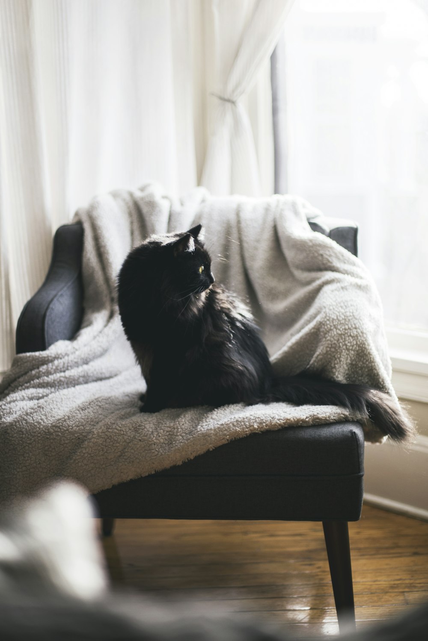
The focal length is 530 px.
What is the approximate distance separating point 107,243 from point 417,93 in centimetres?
117

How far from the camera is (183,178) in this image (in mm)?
2396

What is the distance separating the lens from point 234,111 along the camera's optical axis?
2281 mm

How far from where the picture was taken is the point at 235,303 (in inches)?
56.2

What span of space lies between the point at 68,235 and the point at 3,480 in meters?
0.86

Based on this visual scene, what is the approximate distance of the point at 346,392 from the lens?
1.25m

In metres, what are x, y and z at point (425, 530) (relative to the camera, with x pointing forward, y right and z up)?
(1.75, 0.70, -0.69)

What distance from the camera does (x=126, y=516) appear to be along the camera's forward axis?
4.02 ft

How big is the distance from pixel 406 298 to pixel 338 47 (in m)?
0.98

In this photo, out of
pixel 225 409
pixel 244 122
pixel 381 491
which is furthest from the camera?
pixel 244 122

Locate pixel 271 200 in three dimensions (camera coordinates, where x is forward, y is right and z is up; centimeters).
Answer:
(178, 19, 40)

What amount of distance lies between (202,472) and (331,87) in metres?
1.60

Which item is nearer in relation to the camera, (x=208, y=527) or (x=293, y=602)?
(x=293, y=602)

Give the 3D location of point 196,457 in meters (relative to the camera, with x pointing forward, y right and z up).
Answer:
(1.17, -0.04, -0.30)

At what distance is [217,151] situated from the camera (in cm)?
229

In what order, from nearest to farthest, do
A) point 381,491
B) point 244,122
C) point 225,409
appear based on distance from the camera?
point 225,409 → point 381,491 → point 244,122

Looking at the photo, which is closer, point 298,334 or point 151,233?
point 298,334

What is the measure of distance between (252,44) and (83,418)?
1.66 meters

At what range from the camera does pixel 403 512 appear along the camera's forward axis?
1852 millimetres

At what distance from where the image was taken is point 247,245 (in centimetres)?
173

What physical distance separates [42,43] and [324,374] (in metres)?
1.49

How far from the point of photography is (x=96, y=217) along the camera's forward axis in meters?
1.78

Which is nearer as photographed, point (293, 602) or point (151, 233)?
point (293, 602)
